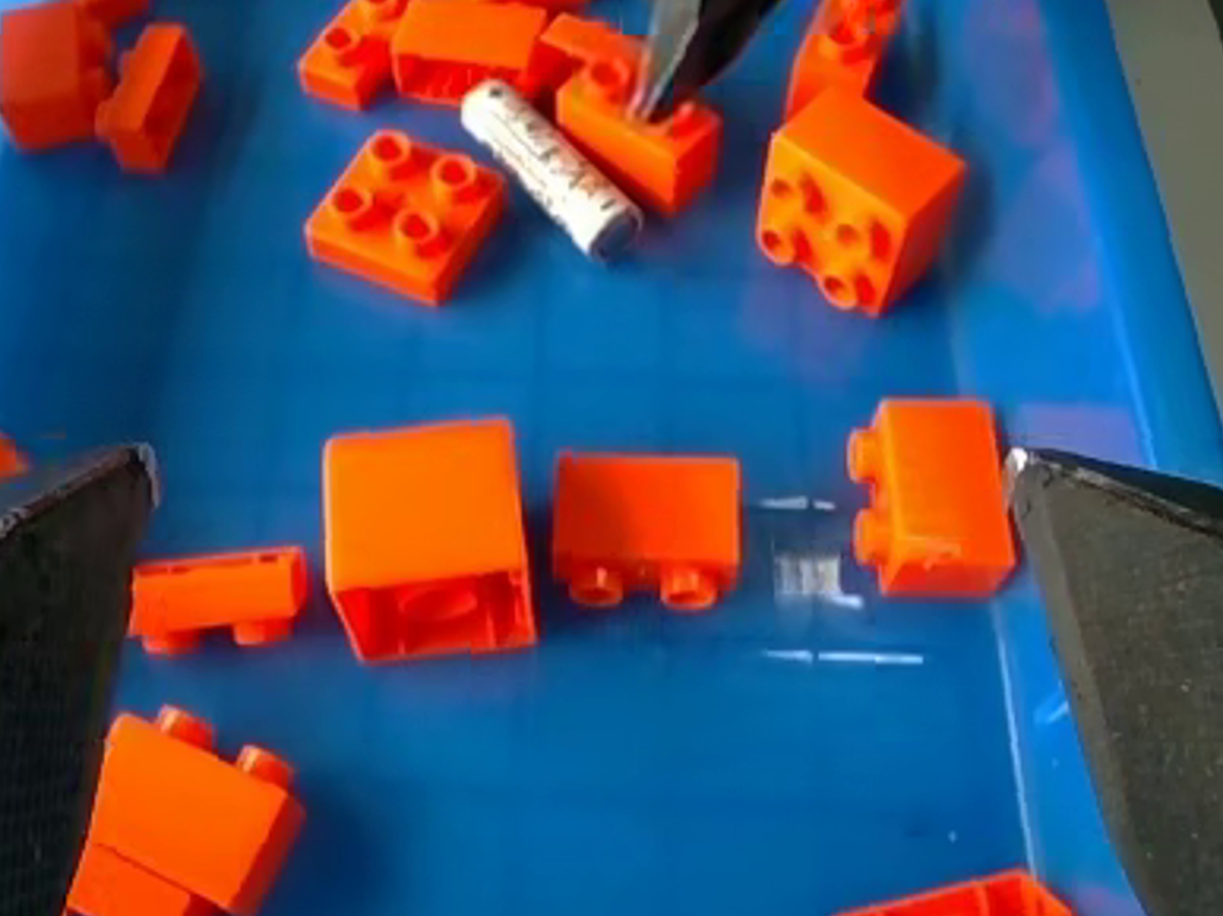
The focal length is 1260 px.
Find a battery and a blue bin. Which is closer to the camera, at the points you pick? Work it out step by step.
Battery: at (504, 121), depth ≈ 24.5 cm
Blue bin: at (579, 854), depth ≈ 18.4 cm
Depths: 18.4 < 24.5
Closer to the camera: blue bin
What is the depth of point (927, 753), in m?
0.188
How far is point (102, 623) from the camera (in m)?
0.086
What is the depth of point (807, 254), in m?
0.230
